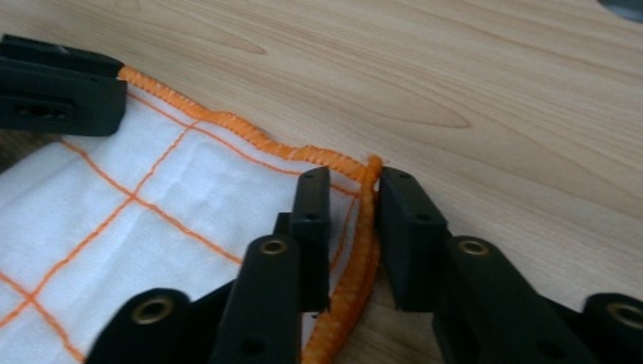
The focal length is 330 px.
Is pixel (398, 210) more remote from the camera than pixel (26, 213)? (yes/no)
No

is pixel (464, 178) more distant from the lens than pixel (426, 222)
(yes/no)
Yes

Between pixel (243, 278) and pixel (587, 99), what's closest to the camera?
Pixel (243, 278) sits closer.

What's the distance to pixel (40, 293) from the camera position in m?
About 0.097 m from the camera.

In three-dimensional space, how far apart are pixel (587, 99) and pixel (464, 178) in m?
The distance is about 0.058 m.

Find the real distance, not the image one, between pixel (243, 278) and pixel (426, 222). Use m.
I'd say 0.039 m.

